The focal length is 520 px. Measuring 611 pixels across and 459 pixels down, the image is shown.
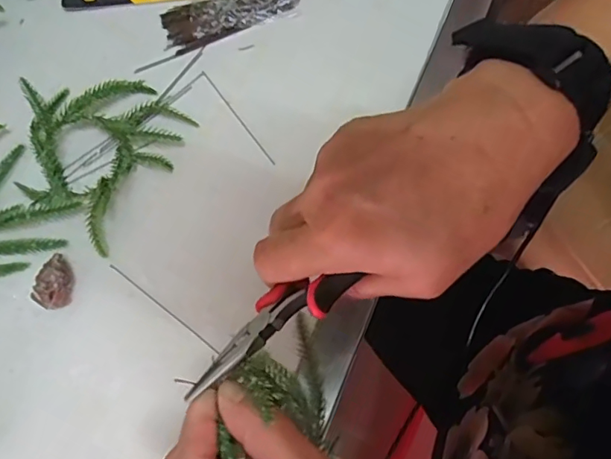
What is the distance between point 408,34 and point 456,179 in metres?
0.250

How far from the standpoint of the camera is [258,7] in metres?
0.417

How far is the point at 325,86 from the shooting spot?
40.3cm

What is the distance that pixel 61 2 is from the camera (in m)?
0.427

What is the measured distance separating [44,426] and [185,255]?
13.7 centimetres

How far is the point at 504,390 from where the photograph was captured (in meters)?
0.374

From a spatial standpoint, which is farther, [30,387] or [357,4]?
[357,4]

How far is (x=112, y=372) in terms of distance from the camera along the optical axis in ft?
1.093

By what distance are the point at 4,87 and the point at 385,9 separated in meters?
0.311

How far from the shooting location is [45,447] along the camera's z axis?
31.8cm

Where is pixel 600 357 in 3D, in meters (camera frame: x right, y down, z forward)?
(0.176, 0.076, 0.308)

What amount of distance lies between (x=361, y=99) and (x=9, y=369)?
30.8 cm

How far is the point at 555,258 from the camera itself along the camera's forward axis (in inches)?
33.11

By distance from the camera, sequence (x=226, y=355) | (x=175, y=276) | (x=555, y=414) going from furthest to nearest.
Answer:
1. (x=175, y=276)
2. (x=555, y=414)
3. (x=226, y=355)

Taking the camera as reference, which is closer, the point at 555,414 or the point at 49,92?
the point at 555,414

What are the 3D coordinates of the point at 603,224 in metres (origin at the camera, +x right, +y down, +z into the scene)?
(0.450, -0.007, 0.781)

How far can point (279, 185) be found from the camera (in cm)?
36.9

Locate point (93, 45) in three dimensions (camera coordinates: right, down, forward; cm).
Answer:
(-17.0, -14.7, 41.4)

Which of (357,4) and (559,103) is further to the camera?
(357,4)

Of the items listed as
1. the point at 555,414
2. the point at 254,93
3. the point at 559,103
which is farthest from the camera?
the point at 254,93

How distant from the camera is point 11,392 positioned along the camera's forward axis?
0.330 meters

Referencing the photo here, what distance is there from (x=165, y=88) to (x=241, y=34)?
7.5 cm

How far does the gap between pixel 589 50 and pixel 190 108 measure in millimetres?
276
